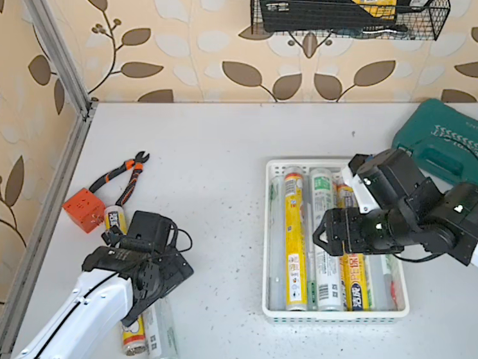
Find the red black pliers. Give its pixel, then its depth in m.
(136, 165), 1.095 m
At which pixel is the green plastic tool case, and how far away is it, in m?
(449, 141), 1.089 m
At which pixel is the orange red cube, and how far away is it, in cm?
(83, 208), 96.9 cm
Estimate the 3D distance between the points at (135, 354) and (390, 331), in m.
0.46
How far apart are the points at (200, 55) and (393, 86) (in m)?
0.49
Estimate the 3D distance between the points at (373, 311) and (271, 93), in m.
0.62
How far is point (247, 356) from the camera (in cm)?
84.4
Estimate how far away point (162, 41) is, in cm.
111.3
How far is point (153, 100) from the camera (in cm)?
125.9
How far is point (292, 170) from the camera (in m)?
1.01
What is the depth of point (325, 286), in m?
0.83
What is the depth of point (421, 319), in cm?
88.3
